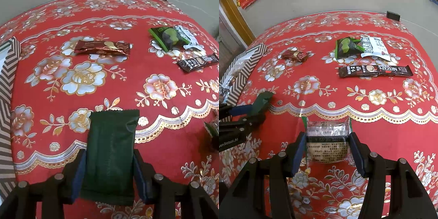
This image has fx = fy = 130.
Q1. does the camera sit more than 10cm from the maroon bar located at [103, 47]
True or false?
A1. True

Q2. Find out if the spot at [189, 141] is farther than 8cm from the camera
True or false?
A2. True

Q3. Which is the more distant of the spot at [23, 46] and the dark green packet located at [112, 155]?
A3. The spot at [23, 46]

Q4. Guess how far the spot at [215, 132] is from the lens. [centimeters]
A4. 11cm

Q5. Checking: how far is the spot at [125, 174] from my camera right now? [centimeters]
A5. 10cm

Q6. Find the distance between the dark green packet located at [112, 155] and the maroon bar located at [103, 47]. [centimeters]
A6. 15cm

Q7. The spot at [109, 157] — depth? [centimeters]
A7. 11cm

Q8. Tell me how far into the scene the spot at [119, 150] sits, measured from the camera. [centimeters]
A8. 11cm

